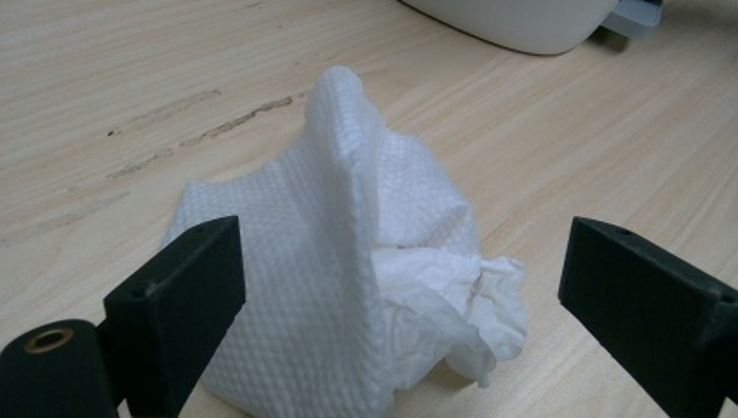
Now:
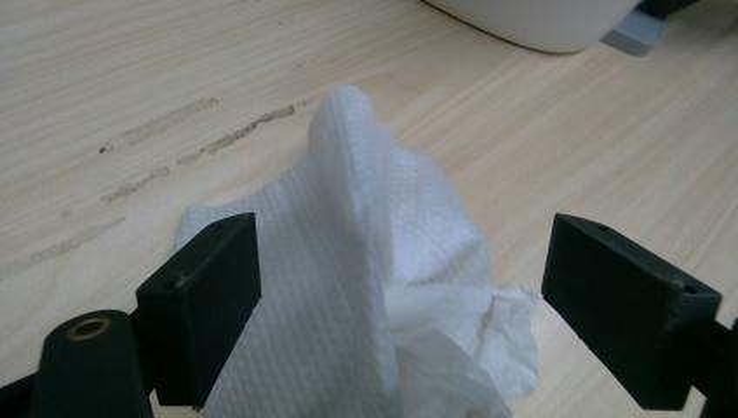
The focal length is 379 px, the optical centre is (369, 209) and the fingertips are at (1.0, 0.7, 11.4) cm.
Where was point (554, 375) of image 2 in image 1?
[544, 344]
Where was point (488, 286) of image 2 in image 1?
[476, 255]
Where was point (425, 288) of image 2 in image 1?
[413, 251]
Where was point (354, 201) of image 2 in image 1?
[345, 170]
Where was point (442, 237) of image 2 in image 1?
[428, 203]
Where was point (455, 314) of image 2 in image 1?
[443, 278]
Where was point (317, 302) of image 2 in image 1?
[310, 258]
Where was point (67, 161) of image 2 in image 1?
[76, 142]
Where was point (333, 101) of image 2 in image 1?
[326, 78]
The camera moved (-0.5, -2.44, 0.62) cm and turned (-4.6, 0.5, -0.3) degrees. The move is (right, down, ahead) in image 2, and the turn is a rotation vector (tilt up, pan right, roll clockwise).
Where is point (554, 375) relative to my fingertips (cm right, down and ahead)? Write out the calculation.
Match in image 1: (544, 344)
Lens distortion: small
Without the rotation = (544, 344) rotated by (4.6, -0.5, 0.3) degrees = (535, 311)
Shift in y = 311 − 375 = -64 px
Pixels from centre = 311 − 209 = 102 px
Depth = (focal length × move down − pixels from centre × move ahead) ÷ shift = (379 × (-2.44) − 102 × 0.62) ÷ (-64) = (-924.76 − 63.24) ÷ (-64) = -988 ÷ (-64) = 15.4 cm
Right of the camera = (x − centre x) × depth ÷ focal length = (554 − 369) × 15.4 ÷ 379 = 7.5 cm
Down from the camera = (y − centre y) × depth ÷ focal length = (375 − 209) × 15.4 ÷ 379 = 6.7 cm
From the fingertips = (right, down, depth) − fingertips = (7.5, 6.7, 15.4) − (1.0, 0.7, 11.4) = (6.5, 6.0, 4.0) cm
Is that point where the fingertips would close? no
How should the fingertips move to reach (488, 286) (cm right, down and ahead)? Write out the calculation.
Match in image 1: (476, 255)
Lens distortion: small
Without the rotation = (476, 255) rotated by (4.6, -0.5, 0.3) degrees = (472, 225)
Shift in y = 225 − 286 = -61 px
Pixels from centre = 225 − 209 = 16 px
Depth = (focal length × move down − pixels from centre × move ahead) ÷ shift = (379 × (-2.44) − 16 × 0.62) ÷ (-61) = (-924.76 − 9.92) ÷ (-61) = -934.68 ÷ (-61) = 15.3 cm
Right of the camera = (x − centre x) × depth ÷ focal length = (488 − 369) × 15.3 ÷ 379 = 4.8 cm
Down from the camera = (y − centre y) × depth ÷ focal length = (286 − 209) × 15.3 ÷ 379 = 3.1 cm
From the fingertips = (right, down, depth) − fingertips = (4.8, 3.1, 15.3) − (1.0, 0.7, 11.4) = (3.8, 2.4, 3.9) cm
Is that point where the fingertips would close? no
